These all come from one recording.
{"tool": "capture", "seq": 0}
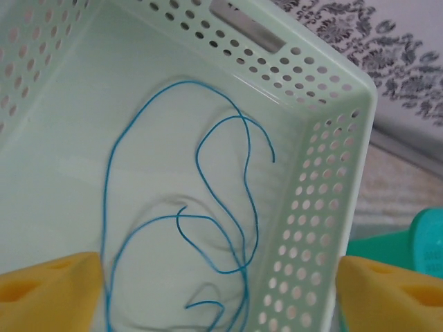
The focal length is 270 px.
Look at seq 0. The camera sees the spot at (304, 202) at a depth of 248 millimetres.
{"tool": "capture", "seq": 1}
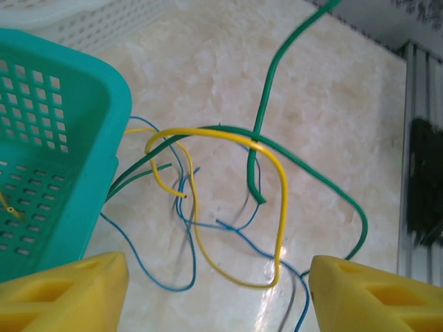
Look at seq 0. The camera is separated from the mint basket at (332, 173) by 235 millimetres.
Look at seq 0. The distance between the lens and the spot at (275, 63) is 246 millimetres.
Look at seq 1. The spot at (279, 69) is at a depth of 382 millimetres.
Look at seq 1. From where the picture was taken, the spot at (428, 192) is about 355 millimetres away.
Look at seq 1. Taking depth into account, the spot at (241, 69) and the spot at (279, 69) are 60 millimetres apart.
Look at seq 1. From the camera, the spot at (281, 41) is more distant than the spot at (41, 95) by 220 millimetres.
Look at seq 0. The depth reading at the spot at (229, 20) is 223 millimetres.
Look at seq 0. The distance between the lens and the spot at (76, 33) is 217 millimetres.
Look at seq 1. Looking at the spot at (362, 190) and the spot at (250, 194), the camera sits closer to the spot at (250, 194).
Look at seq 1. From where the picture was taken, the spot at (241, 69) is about 360 millimetres away.
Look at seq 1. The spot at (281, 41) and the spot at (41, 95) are 343 millimetres apart.
